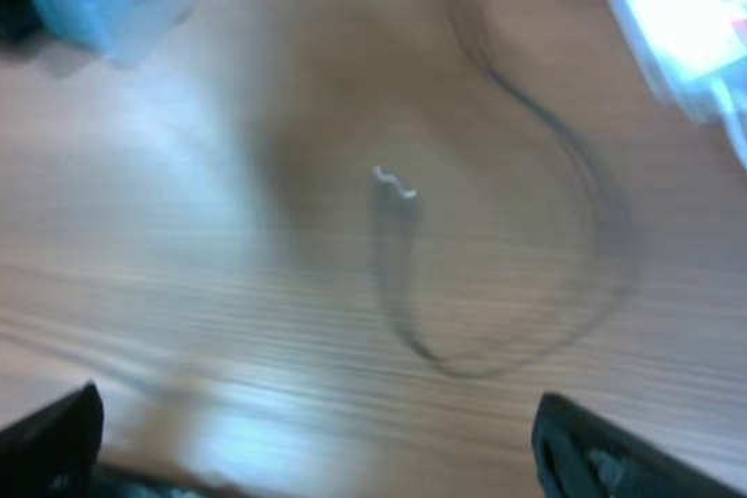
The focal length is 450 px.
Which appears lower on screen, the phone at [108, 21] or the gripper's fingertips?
The gripper's fingertips

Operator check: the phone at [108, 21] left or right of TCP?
Left

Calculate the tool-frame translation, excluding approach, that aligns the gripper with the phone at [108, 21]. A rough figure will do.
Left by 11 centimeters, then up by 8 centimeters

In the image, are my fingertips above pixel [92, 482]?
Yes

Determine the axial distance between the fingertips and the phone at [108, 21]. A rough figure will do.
18 centimeters

